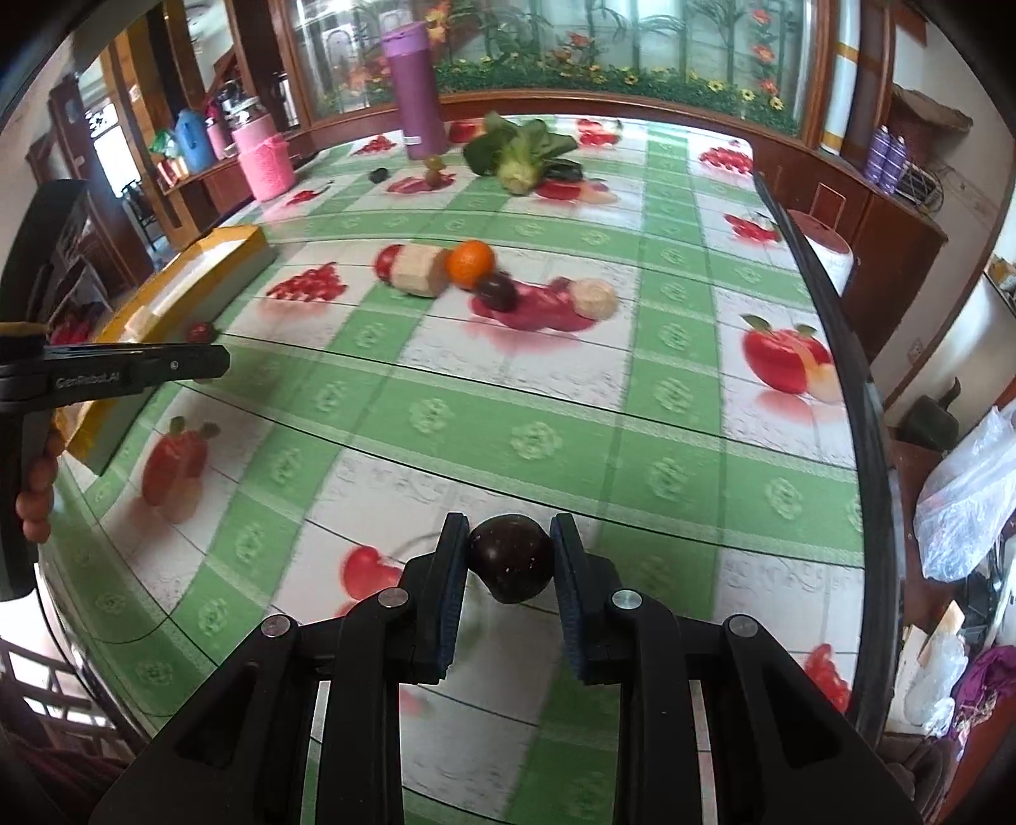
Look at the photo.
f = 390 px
Question: For a two-finger grasp, how wide is the dark plum at pixel (510, 557)?
a) 48 mm
b) 23 mm
c) 200 mm
d) 98 mm
Answer: b)

Question: How far is the dark plum at pixel (510, 557) from where the picture was taken?
a) 61 mm
b) 181 mm
c) 105 mm
d) 35 mm
Answer: c)

